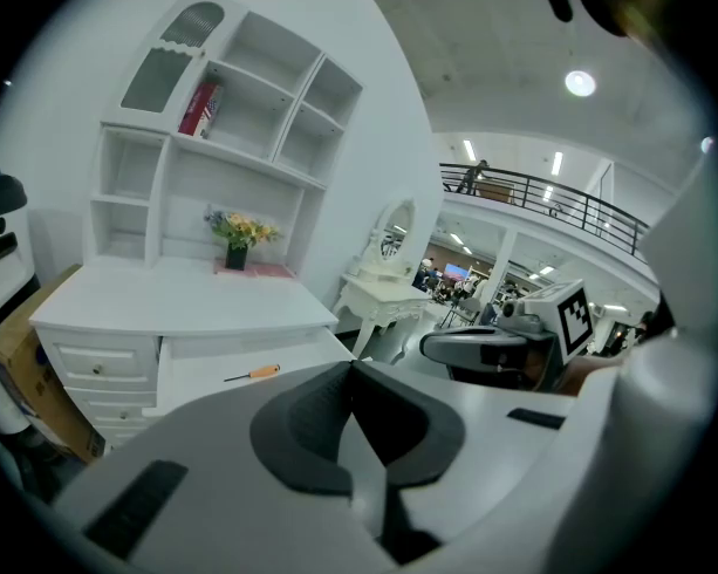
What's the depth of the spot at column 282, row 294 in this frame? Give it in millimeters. 732 mm or so.
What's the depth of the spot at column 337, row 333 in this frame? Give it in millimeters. 1737 mm or so.
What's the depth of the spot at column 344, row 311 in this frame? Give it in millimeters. 1624 mm or so.
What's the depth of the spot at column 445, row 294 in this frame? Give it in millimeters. 4673 mm or so.
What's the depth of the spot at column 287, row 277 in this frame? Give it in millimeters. 928 mm or so.
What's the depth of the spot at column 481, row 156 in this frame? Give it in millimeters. 3246 mm or so.
